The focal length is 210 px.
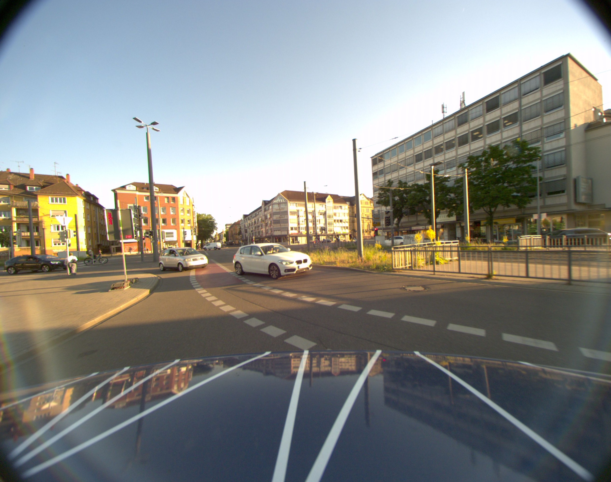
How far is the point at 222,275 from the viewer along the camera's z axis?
1133cm

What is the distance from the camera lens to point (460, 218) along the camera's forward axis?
3267 cm

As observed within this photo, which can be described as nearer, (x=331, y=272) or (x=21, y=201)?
(x=331, y=272)

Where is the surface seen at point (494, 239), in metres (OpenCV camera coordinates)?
(22.35, -0.49, 25.57)

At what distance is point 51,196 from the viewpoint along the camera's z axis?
49310 mm

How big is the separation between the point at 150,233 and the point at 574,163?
45.9 m

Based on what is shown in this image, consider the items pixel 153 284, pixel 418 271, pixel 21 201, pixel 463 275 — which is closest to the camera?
pixel 463 275

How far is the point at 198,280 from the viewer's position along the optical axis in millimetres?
10322

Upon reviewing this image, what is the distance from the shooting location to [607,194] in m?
23.4

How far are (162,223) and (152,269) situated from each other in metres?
54.6

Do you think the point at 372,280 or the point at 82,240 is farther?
the point at 82,240

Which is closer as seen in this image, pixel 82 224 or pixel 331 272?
pixel 331 272

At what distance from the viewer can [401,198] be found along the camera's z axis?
36.6m

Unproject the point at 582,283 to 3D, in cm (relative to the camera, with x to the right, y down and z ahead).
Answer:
(713, 104, 555)

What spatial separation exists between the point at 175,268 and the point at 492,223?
32.7 metres

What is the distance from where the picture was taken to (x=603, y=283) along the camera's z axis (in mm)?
5399

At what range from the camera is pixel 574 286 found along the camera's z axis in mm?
5273

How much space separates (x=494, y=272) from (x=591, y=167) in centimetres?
3241

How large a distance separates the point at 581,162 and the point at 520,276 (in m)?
31.6

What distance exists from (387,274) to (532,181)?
1070 inches

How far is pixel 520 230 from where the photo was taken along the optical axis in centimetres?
2685

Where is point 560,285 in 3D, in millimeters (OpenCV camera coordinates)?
(6482, 1069, 5469)

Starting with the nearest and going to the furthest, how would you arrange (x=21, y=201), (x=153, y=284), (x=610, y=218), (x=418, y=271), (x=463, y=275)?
(x=463, y=275)
(x=418, y=271)
(x=153, y=284)
(x=610, y=218)
(x=21, y=201)
